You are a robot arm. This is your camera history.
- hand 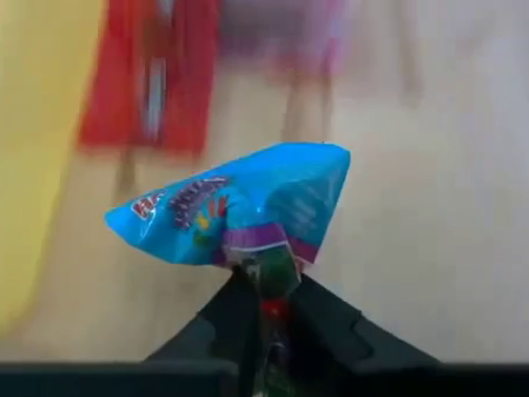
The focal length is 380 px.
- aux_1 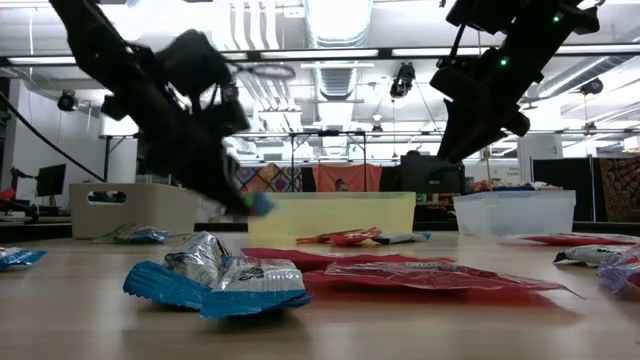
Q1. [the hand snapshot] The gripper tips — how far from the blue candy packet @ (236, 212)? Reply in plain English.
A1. The fingertips are 3cm from the blue candy packet @ (236, 212).

